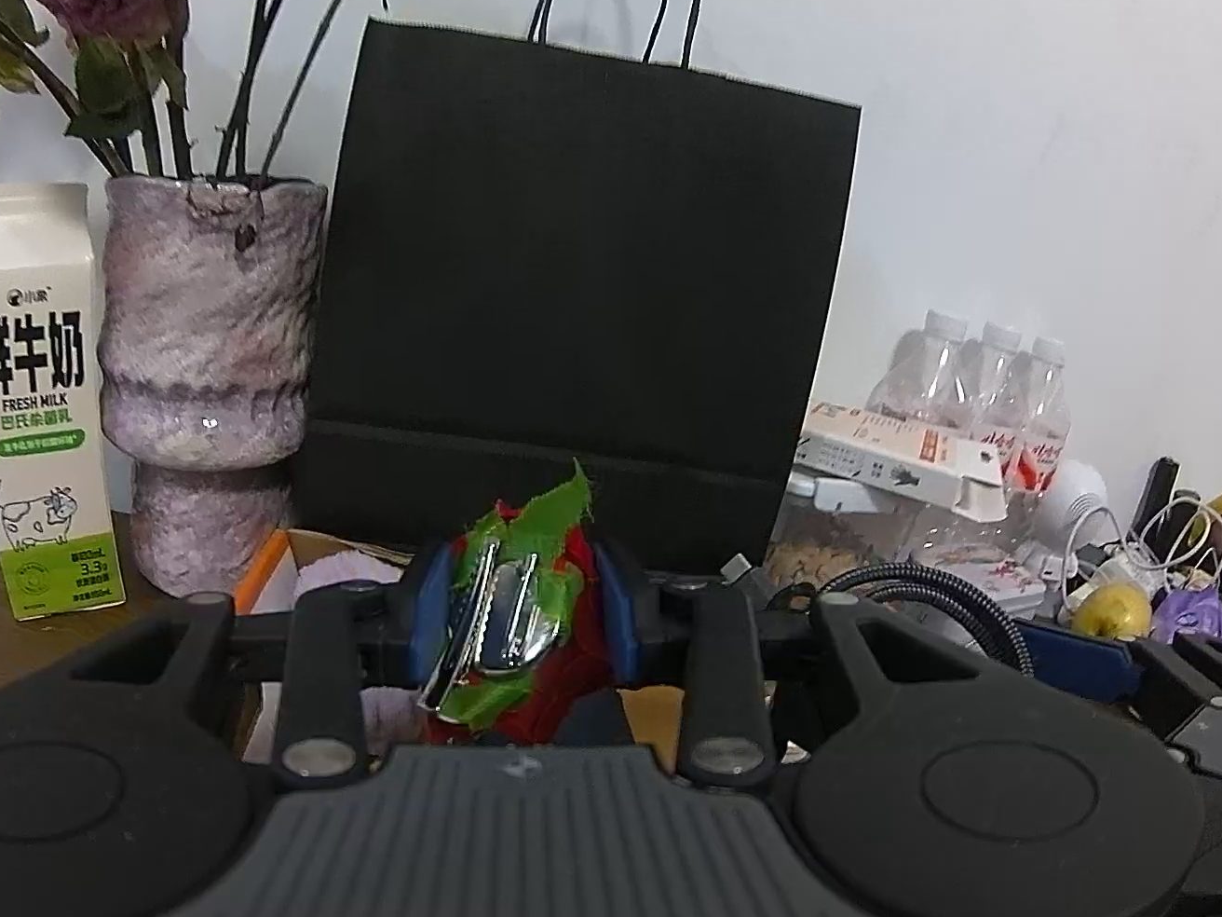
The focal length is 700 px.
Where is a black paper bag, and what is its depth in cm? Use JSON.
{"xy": [585, 285], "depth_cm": 33.2}
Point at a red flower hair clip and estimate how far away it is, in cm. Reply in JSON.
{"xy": [520, 609], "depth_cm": 13.2}
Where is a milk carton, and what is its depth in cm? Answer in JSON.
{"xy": [35, 406], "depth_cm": 28.8}
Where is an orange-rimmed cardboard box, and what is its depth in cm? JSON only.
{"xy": [268, 560], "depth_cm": 30.7}
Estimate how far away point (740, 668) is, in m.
0.077
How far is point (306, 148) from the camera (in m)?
0.412
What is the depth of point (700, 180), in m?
0.318
